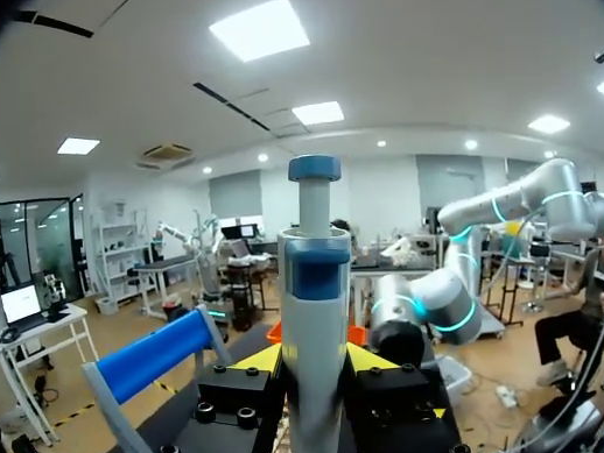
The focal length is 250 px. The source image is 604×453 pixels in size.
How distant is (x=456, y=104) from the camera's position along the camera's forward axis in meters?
2.540

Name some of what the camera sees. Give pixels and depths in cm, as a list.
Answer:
- pipette (314, 311): 7.3 cm

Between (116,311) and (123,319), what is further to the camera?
(116,311)

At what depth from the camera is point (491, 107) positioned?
2373mm

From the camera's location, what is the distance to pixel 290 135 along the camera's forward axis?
13.163 ft

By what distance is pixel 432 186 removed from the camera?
5004 millimetres

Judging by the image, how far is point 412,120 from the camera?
3.340 m

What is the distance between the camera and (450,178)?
486.8 centimetres

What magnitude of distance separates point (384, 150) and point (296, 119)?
237.5 cm

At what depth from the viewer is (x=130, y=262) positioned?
13.253ft

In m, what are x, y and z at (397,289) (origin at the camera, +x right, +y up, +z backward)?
(0.195, -0.127, -0.471)

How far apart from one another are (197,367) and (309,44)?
7.331 feet

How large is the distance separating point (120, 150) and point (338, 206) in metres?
4.534

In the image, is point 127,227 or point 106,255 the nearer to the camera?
point 106,255

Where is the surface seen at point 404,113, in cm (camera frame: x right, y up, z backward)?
(144.2, 168.0, -311.7)

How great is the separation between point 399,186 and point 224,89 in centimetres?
421.4

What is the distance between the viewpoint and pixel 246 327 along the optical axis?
2.571 meters

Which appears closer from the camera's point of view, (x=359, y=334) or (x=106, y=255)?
(x=359, y=334)
